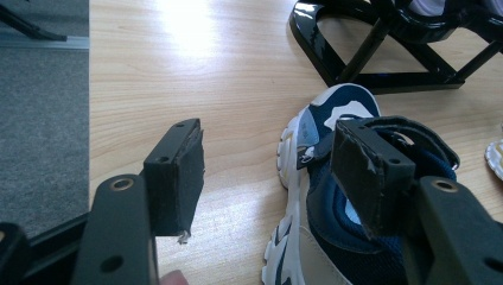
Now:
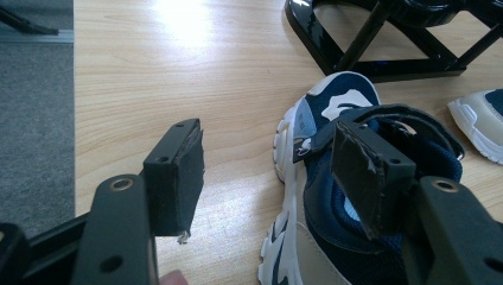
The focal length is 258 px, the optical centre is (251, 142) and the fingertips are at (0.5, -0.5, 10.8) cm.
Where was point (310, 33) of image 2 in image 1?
[312, 45]
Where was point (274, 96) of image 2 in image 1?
[278, 106]
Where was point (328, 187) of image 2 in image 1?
[330, 192]
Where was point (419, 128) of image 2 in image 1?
[416, 139]
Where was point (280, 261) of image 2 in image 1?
[283, 263]
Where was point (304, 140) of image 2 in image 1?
[307, 148]
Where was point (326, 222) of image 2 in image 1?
[328, 225]
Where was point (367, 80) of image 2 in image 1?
[368, 92]
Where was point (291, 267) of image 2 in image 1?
[294, 269]
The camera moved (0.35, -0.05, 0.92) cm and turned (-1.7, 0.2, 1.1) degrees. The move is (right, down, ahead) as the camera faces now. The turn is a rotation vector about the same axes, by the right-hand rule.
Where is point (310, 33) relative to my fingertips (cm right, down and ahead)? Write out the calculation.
In image 1: (312, 45)
Lens distortion: small
Corrected for the turn = (312, 45) rotated by (1.7, -0.2, -1.1) degrees = (310, 35)
Disparity in y = 35 − 33 = 2 px, too small to triangulate
Estimated depth ≈ 32.8 cm
Right of the camera = (x − centre x) × depth ÷ focal length = (310 − 251) × 32.8 ÷ 258 = 7.5 cm
Down from the camera = (y − centre y) × depth ÷ focal length = (33 − 142) × 32.8 ÷ 258 = -13.9 cm
From the fingertips = (right, down, depth) − fingertips = (7.5, -13.9, 32.8) − (0.5, -0.5, 10.8) = (7.0, -13.4, 22.0) cm
Between the fingers? no
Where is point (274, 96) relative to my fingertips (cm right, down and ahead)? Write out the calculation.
In image 1: (278, 106)
Lens distortion: small
Corrected for the turn = (278, 106) rotated by (1.7, -0.2, -1.1) degrees = (276, 98)
Disparity in x = 276 − 274 = 2 px, too small to triangulate
Estimated depth ≈ 26.2 cm
Right of the camera = (x − centre x) × depth ÷ focal length = (274 − 251) × 26.2 ÷ 258 = 2.3 cm
Down from the camera = (y − centre y) × depth ÷ focal length = (96 − 142) × 26.2 ÷ 258 = -4.7 cm
From the fingertips = (right, down, depth) − fingertips = (2.3, -4.7, 26.2) − (0.5, -0.5, 10.8) = (1.8, -4.2, 15.4) cm
Between the fingers? no
